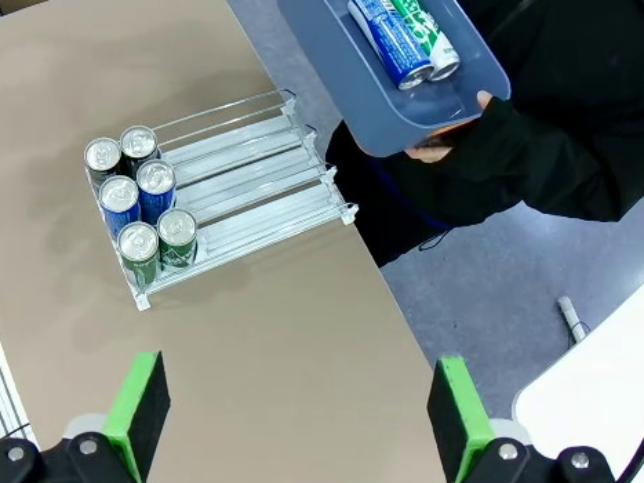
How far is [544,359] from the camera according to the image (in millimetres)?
1909

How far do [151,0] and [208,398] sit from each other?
2.545ft

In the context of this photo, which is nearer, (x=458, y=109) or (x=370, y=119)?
(x=370, y=119)

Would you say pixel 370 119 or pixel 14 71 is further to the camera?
pixel 14 71

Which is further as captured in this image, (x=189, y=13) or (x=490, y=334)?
(x=490, y=334)

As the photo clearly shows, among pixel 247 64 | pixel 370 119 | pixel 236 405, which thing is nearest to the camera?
pixel 370 119

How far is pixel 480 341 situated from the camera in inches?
73.34

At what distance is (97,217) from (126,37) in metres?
0.38

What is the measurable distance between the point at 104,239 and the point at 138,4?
0.51 m

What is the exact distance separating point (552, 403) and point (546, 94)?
56.1 cm

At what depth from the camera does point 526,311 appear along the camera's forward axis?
77.49 inches

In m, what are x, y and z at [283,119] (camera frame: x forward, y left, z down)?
(0.864, 0.067, -0.217)

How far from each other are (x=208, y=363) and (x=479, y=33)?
58.2 centimetres

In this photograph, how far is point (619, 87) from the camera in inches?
21.17

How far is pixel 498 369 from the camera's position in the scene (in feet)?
6.05

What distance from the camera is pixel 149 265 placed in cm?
61.4

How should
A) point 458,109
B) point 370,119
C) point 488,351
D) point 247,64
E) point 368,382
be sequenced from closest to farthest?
point 370,119, point 458,109, point 368,382, point 247,64, point 488,351

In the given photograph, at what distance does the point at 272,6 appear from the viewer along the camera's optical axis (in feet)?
6.93

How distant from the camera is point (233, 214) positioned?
781 mm

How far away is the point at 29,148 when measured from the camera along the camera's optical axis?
2.379ft

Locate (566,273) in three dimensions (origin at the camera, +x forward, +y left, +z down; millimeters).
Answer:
(2089, -1121, 152)

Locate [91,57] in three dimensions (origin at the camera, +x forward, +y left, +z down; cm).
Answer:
(81.4, 42.7, -34.5)

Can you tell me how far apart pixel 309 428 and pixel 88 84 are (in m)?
0.69
